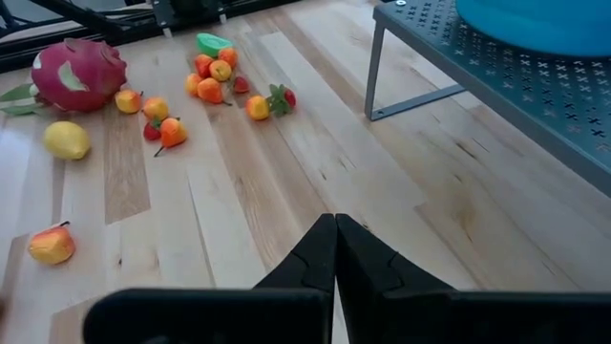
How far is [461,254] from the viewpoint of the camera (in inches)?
10.71

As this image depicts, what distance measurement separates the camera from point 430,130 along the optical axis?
37.6cm

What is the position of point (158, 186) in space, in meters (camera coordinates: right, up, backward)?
(-0.164, -0.015, -0.342)

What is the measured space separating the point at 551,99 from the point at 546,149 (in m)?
0.04

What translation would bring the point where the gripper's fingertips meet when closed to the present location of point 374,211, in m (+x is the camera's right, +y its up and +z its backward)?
(0.058, -0.019, -0.197)

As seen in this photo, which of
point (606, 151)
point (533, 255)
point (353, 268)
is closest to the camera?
point (353, 268)

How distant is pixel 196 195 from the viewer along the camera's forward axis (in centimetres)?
33.3

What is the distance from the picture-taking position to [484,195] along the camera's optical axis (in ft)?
1.02

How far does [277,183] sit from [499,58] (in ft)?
0.75

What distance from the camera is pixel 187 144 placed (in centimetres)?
38.5

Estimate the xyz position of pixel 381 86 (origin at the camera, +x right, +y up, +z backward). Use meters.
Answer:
(0.107, 0.124, -0.439)

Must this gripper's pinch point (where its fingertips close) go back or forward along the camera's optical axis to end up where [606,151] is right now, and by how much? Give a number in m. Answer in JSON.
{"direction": "forward", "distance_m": 0.054}

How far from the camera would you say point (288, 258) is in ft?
0.23

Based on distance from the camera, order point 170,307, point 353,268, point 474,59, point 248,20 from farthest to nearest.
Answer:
point 248,20, point 474,59, point 353,268, point 170,307

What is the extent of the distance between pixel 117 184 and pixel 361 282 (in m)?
0.36

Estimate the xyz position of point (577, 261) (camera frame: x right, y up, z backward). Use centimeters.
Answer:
(23.3, -7.5, -26.3)

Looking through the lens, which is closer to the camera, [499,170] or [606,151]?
[606,151]

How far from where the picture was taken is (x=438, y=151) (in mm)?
353

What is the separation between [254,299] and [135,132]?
436 mm

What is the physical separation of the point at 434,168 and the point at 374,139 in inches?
3.03

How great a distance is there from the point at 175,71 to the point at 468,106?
442 mm

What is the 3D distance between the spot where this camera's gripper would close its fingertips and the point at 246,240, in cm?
20.2

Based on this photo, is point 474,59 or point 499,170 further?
point 499,170

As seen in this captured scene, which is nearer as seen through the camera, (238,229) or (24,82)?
(238,229)

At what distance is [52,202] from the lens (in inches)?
13.24

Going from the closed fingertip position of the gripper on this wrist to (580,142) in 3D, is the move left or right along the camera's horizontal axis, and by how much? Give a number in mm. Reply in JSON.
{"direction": "right", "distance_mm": 141}

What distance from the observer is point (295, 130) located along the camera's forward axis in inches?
15.37
